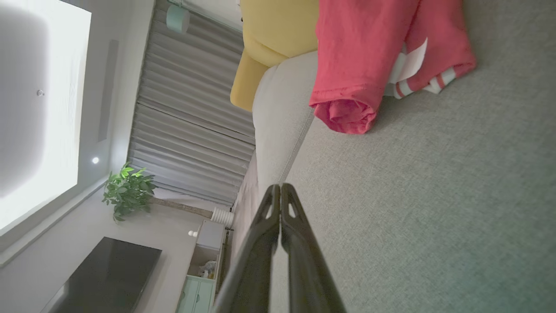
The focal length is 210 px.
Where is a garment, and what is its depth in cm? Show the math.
Pixel: (365, 56)
Edge pixels: (318, 67), (474, 67)
Apparent span = 474 - 318 = 156 px
Actual span ≈ 13.4 cm
Depth = focal length × actual span / apparent span = 210 × 13.4 / 156 = 18.0 cm
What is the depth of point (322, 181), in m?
0.268
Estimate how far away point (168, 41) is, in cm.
304.7
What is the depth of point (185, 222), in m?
3.371
